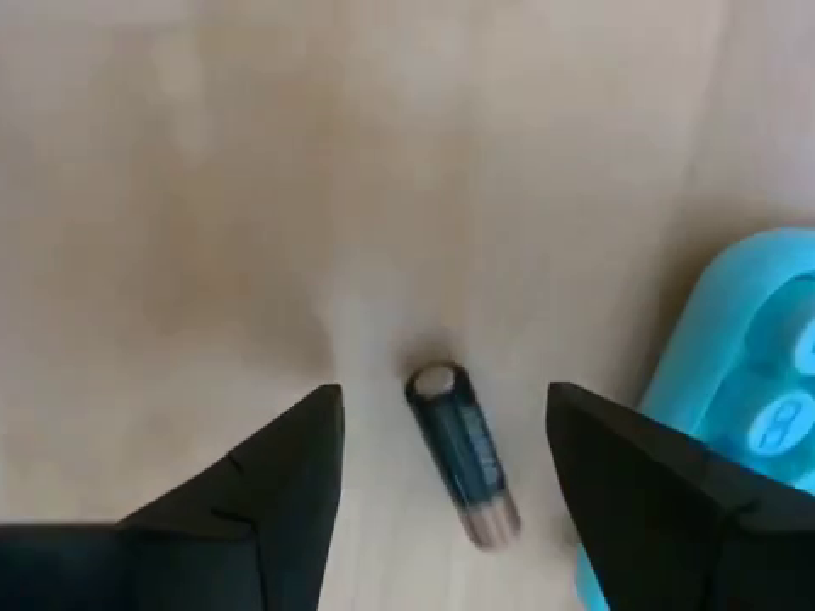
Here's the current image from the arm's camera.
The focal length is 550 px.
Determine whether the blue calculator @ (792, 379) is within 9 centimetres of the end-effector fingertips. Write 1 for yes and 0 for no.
1
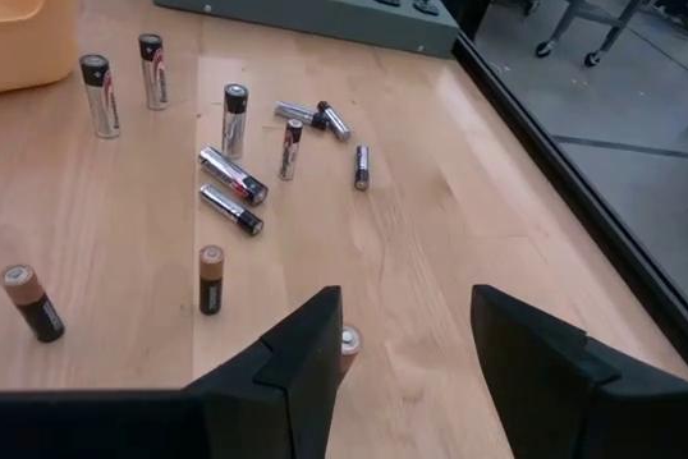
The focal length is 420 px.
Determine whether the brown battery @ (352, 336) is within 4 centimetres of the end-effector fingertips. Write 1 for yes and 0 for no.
0
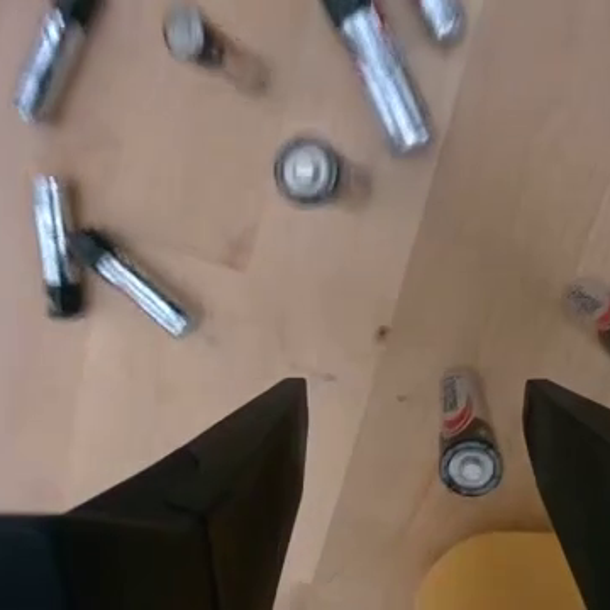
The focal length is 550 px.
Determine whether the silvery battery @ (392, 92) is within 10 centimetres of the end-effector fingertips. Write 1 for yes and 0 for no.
1
